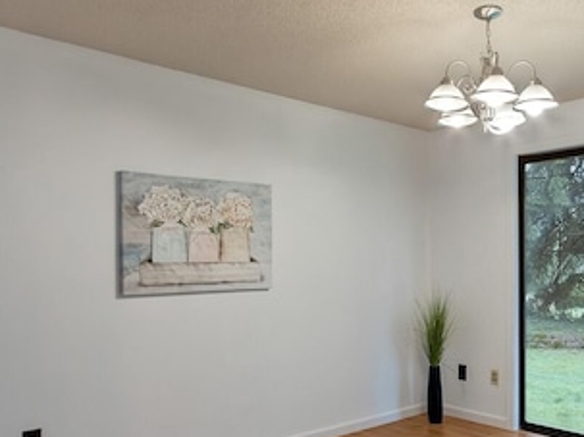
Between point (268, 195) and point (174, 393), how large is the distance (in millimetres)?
1350

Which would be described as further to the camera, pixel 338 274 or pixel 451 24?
pixel 338 274

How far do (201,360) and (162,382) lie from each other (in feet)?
0.82

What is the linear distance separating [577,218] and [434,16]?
2.00 metres

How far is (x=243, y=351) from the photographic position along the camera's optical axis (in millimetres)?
3572

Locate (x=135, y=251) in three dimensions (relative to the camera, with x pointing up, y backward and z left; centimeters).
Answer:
(-19, -321, 82)

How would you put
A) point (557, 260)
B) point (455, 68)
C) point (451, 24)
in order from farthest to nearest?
point (557, 260) > point (455, 68) > point (451, 24)

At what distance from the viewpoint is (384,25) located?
2.64 m

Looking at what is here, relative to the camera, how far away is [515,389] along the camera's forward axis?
3.82 meters

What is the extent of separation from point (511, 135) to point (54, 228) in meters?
3.03

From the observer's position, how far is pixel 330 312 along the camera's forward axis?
3.99 metres

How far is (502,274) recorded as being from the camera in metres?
3.98

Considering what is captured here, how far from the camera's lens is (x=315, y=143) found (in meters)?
4.03

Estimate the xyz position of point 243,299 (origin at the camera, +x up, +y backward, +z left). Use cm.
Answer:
(-52, -360, 28)

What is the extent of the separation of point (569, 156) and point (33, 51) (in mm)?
3279

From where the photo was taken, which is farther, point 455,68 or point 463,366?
point 463,366

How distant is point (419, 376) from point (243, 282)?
6.03ft

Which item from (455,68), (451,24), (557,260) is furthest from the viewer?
(557,260)

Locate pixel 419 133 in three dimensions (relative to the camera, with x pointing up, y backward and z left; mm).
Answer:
(709, -4646, -1089)

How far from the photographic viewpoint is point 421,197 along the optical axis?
4622mm

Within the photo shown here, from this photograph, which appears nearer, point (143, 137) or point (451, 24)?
point (451, 24)

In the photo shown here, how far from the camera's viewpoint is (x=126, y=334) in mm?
3183

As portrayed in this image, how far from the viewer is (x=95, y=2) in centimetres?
265
